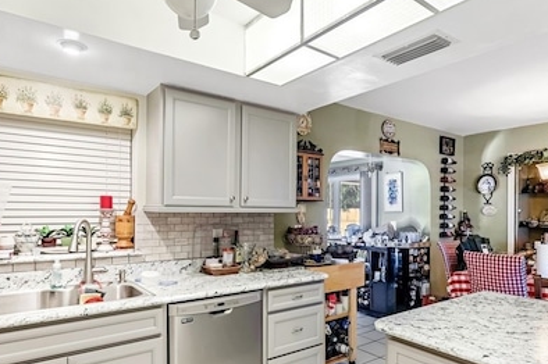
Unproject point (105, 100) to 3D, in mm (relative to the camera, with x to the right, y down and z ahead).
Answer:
(-1188, -565, 2730)

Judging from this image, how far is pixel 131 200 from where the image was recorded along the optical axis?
2.79 meters

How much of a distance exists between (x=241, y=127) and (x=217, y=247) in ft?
3.34

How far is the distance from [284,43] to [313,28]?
0.26 metres

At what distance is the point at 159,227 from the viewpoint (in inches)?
113

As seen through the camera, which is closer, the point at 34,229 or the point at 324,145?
the point at 34,229

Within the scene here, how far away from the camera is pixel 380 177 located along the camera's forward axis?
251 inches

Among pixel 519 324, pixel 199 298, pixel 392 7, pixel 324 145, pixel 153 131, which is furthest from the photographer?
pixel 324 145

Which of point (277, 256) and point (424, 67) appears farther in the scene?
point (277, 256)

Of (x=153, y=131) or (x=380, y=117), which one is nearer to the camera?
(x=153, y=131)

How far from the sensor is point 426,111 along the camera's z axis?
4438 millimetres

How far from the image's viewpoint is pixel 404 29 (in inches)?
73.5

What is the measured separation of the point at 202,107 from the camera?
9.10 feet

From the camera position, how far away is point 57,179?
103 inches

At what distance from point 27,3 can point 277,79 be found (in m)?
1.40

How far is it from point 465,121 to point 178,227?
396 cm

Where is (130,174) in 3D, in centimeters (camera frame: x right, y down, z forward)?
(-108, -5, 288)

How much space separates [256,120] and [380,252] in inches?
109

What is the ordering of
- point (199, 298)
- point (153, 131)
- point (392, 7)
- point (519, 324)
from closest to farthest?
point (519, 324), point (392, 7), point (199, 298), point (153, 131)

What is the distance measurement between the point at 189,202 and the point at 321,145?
1.74 m

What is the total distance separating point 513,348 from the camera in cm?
120

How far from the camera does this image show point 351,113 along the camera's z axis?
4.22m

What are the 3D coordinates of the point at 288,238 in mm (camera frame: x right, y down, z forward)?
(146, 550, 3538)
